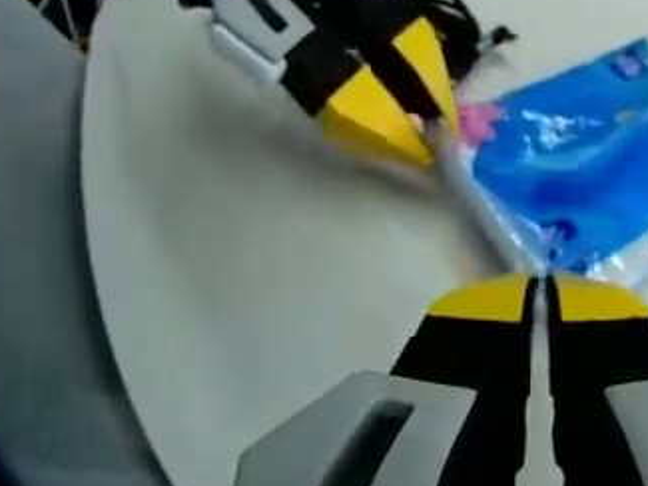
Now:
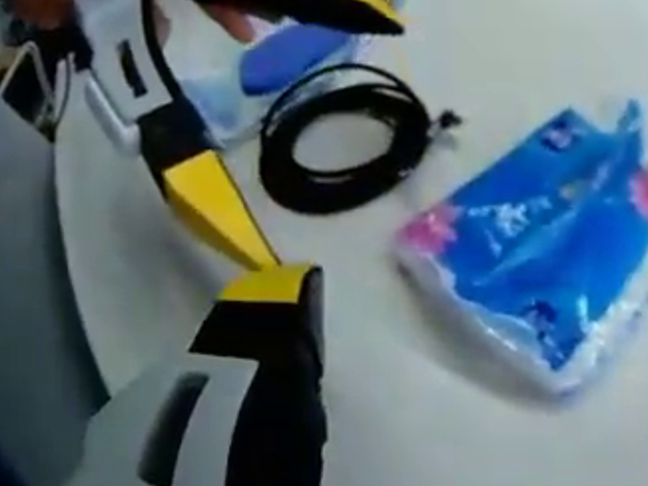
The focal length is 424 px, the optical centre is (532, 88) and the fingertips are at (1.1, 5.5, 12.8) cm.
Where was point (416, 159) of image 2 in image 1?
[465, 70]
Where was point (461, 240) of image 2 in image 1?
[498, 138]
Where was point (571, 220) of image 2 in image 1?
[614, 141]
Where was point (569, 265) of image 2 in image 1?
[604, 188]
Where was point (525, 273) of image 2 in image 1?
[555, 186]
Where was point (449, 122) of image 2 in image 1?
[502, 37]
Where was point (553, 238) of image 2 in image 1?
[592, 154]
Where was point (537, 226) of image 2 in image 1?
[583, 142]
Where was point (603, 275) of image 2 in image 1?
[639, 207]
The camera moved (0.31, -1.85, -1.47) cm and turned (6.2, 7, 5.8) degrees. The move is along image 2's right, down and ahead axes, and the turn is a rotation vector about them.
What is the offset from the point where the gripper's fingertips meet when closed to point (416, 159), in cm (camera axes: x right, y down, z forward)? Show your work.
Same point in image 1: (465, 70)
Lens distortion: too large to triangulate
Depth ≈ 22.5 cm
Right of the camera ≈ -6.4 cm
Down from the camera ≈ 3.9 cm
From the fingertips = (right, down, depth) - fingertips = (-6.4, 3.9, 22.5) - (1.1, 5.5, 12.8) = (-7.5, -1.6, 9.7) cm
Would closing now pinch that exact spot? no
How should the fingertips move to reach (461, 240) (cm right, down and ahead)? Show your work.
Same point in image 1: (498, 138)
Lens distortion: too large to triangulate
Depth ≈ 17.8 cm
Right of the camera ≈ -3.2 cm
Down from the camera ≈ 6.7 cm
From the fingertips = (right, down, depth) - fingertips = (-3.2, 6.7, 17.8) - (1.1, 5.5, 12.8) = (-4.3, 1.2, 5.0) cm
Would closing now pinch that exact spot? no
